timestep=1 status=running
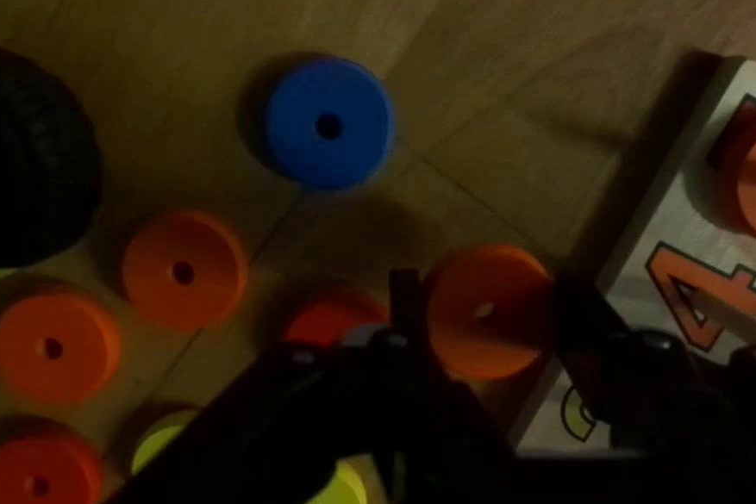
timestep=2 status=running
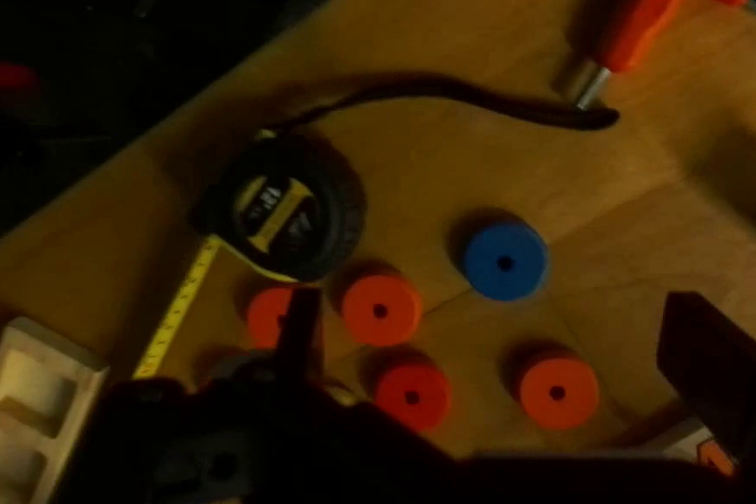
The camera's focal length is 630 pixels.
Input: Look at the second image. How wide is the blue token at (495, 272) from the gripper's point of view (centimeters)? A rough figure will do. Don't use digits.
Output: four centimetres
